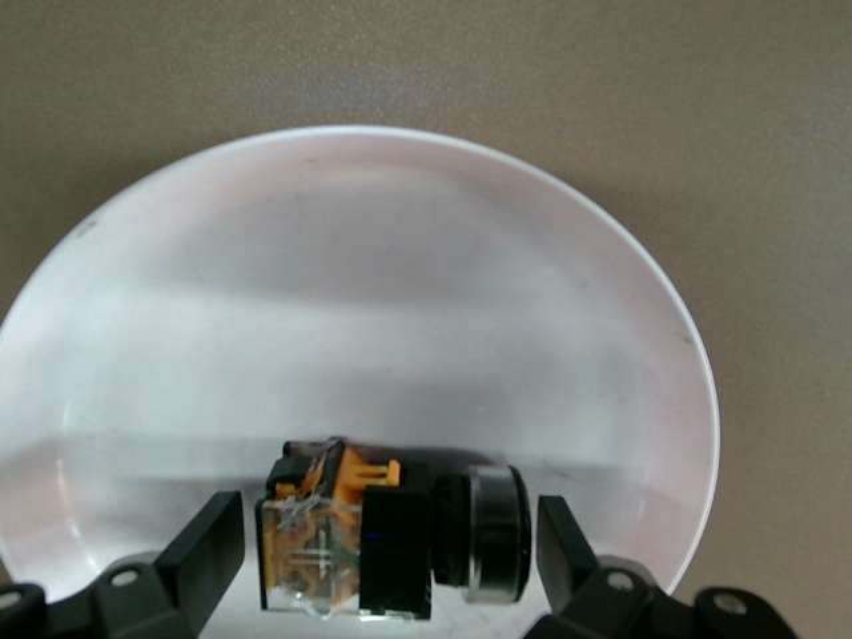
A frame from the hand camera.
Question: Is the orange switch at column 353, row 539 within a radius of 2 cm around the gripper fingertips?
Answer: No.

